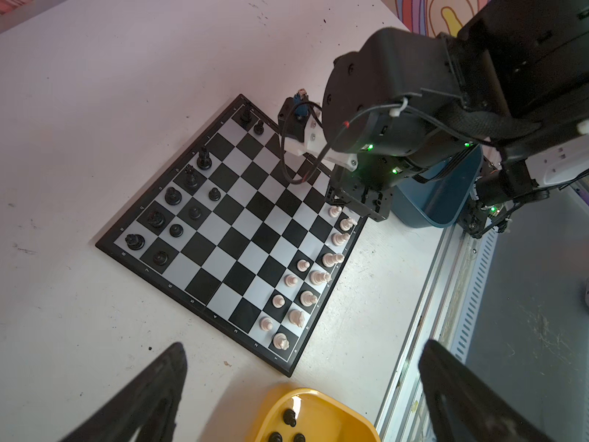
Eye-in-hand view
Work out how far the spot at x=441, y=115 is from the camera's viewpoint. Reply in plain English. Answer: By my estimate, the spot at x=441, y=115 is 0.147 m from the camera.
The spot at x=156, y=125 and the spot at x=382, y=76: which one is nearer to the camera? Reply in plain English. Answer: Between the spot at x=156, y=125 and the spot at x=382, y=76, the one that comes first in depth is the spot at x=382, y=76.
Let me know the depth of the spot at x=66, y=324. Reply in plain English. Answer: The spot at x=66, y=324 sits 0.283 m from the camera.
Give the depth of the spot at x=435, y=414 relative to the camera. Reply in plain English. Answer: The distance between the camera and the spot at x=435, y=414 comes out to 0.081 m.
